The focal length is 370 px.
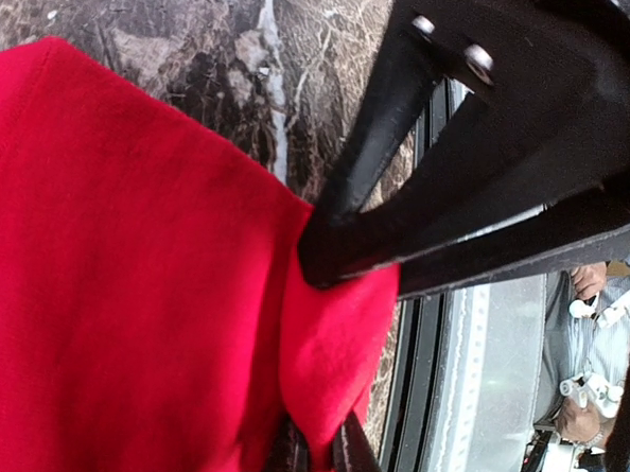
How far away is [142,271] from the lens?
66 millimetres

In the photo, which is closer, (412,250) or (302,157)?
(412,250)

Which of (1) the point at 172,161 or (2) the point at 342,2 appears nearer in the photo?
(1) the point at 172,161

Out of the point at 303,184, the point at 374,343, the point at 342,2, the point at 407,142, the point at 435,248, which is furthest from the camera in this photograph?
the point at 407,142

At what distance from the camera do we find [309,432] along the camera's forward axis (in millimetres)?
74

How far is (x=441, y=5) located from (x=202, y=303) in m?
0.082

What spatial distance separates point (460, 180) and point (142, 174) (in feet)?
0.195

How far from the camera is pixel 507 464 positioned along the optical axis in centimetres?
34.4

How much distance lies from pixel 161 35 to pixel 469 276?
0.302ft

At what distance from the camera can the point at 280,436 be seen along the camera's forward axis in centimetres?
7.2

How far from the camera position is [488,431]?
0.829 feet

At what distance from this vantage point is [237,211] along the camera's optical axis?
84 millimetres

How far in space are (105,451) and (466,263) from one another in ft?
0.279

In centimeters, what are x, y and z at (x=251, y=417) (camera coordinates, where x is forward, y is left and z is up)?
(8.2, 1.6, -4.5)

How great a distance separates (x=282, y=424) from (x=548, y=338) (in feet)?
2.886

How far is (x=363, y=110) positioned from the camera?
80 mm

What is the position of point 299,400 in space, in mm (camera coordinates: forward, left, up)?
(77, 3, -37)

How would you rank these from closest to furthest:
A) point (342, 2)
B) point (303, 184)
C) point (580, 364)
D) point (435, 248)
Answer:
point (435, 248)
point (303, 184)
point (342, 2)
point (580, 364)

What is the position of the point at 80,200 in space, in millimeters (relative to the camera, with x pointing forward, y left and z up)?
(56, 43, 6)

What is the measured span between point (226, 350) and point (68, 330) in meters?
0.036

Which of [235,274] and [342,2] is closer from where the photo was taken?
[235,274]

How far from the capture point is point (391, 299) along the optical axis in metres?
0.089

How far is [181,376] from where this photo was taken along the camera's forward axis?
0.070 metres
